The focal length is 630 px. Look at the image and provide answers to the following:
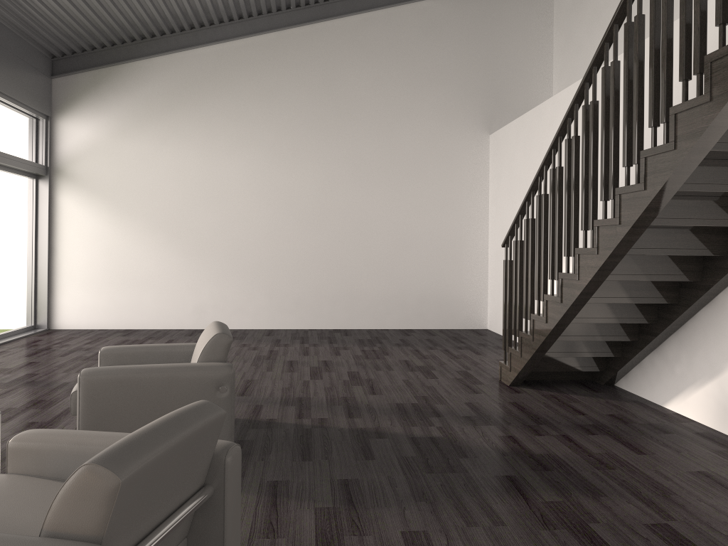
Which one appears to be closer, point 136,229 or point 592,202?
point 592,202

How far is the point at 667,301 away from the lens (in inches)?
180

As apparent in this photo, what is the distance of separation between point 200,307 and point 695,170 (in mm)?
7389

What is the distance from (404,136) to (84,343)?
5315 millimetres

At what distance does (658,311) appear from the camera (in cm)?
484

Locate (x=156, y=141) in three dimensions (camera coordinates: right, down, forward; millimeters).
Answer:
(-3056, -1575, 9290)

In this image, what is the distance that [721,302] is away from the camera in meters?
4.27

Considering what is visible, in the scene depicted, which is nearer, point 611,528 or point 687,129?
point 611,528

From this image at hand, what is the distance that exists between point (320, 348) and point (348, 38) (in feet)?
15.8

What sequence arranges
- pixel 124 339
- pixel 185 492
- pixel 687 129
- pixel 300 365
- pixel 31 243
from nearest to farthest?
pixel 185 492, pixel 687 129, pixel 300 365, pixel 124 339, pixel 31 243

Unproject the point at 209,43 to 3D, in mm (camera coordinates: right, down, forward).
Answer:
(-2276, -3026, 9273)

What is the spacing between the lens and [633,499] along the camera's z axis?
3090 mm

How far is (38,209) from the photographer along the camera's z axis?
29.7 ft

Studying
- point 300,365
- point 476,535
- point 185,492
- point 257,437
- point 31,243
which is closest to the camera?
point 185,492

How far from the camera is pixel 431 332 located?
9.28 metres

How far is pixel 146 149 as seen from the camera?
9271 mm

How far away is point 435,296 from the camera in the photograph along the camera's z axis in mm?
9669

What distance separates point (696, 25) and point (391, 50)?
701 cm

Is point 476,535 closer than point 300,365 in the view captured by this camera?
Yes

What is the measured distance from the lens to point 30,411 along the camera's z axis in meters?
4.61

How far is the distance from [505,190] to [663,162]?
5729mm

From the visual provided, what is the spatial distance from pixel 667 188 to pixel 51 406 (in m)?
4.46

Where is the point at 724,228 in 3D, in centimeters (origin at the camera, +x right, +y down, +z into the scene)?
(230, -13, 403)
